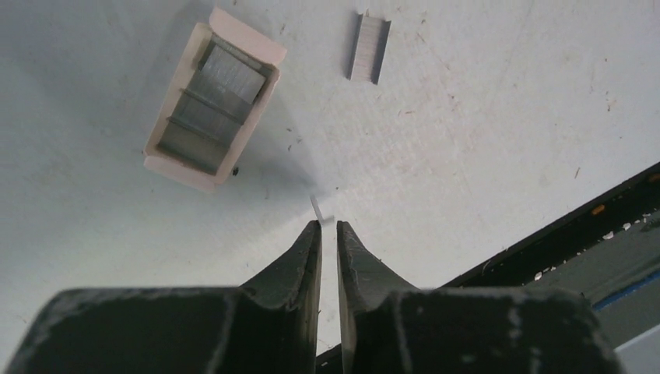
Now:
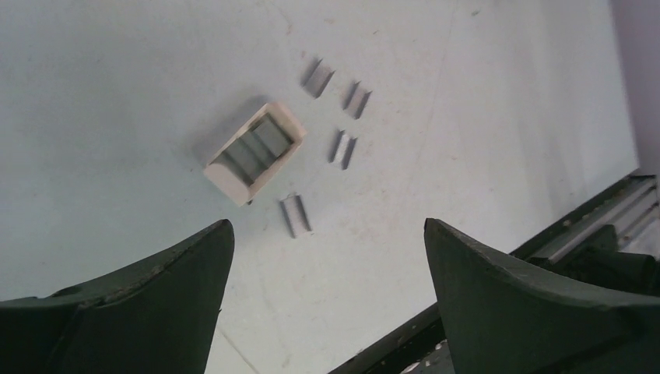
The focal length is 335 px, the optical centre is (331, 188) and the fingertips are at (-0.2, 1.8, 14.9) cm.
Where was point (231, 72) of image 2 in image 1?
out of view
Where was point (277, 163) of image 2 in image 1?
[255, 110]
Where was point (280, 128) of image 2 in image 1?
[240, 55]
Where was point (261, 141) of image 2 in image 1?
[220, 84]
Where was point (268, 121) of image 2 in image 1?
[215, 49]
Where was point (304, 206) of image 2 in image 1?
[315, 158]
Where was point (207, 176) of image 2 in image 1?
[149, 168]
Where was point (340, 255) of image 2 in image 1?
[384, 203]
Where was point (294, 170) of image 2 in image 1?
[290, 107]
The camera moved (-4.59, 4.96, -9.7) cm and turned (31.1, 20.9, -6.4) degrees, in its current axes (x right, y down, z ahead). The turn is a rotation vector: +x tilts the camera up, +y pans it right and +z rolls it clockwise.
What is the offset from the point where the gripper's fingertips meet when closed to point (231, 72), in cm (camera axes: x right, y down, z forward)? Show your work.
Same point in image 1: out of view, so can't triangulate
Estimated depth ≈ 20.8 cm
Right of the camera = (x - centre x) · depth / focal length = (231 - 331) · 20.8 / 335 = -6.2 cm
Down from the camera = (y - centre y) · depth / focal length = (72 - 188) · 20.8 / 335 = -7.2 cm
From the fingertips = (right, down, depth) - fingertips = (-6.2, -7.2, 20.8) - (-0.2, 1.8, 14.9) = (-6.0, -9.0, 5.9) cm
Between the fingers? no
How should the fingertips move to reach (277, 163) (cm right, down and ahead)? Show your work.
Same point in image 1: (255, 110)
Lens distortion: small
Without the rotation = (255, 110) rotated by (-31.1, -20.9, 6.4) degrees = (102, 283)
Disparity in x = 102 - 277 = -175 px
Pixels from centre = 102 - 331 = -229 px
Depth = (focal length · move right - pixels from centre · move ahead) / disparity = (335 · (-4.59) - (-229) · (-9.7)) / (-175) = (-1537.65 - 2221.3) / (-175) = -3758.95 / (-175) = 21.5 cm
Right of the camera = (x - centre x) · depth / focal length = (277 - 331) · 21.5 / 335 = -3.5 cm
Down from the camera = (y - centre y) · depth / focal length = (163 - 188) · 21.5 / 335 = -1.6 cm
From the fingertips = (right, down, depth) - fingertips = (-3.5, -1.6, 21.5) - (-0.2, 1.8, 14.9) = (-3.3, -3.4, 6.6) cm
Between the fingers? no
